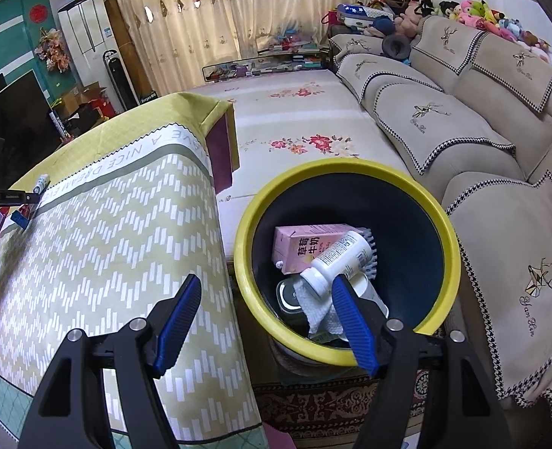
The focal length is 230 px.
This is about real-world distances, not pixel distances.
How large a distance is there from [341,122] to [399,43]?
1.066 metres

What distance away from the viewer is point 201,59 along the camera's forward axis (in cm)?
213.8

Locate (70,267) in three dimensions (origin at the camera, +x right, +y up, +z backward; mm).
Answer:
(-218, -48, -172)

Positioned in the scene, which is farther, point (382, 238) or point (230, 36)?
point (230, 36)

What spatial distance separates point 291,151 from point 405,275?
936 millimetres

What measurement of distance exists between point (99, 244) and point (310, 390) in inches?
30.91

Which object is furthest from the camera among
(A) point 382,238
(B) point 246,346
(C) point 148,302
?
(B) point 246,346

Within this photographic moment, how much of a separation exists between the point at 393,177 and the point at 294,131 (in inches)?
41.87

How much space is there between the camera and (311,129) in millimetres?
1225

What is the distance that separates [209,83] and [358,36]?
5.192ft

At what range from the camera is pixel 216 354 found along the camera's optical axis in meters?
0.150

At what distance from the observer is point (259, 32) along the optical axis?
2.000 metres

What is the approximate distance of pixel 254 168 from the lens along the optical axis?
3.459ft

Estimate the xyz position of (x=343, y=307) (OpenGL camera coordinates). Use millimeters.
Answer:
(31, -38, -99)

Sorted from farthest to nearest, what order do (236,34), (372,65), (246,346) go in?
(236,34), (372,65), (246,346)

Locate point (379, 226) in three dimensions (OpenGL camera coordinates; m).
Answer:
(0.150, -0.003, -0.316)

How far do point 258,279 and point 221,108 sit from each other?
0.355m

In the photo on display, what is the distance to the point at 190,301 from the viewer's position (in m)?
0.096

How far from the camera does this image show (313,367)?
41.9 centimetres

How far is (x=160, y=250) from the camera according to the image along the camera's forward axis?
0.176 meters

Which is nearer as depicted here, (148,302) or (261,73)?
(148,302)

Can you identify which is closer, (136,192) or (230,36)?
(136,192)

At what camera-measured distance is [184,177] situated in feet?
0.770
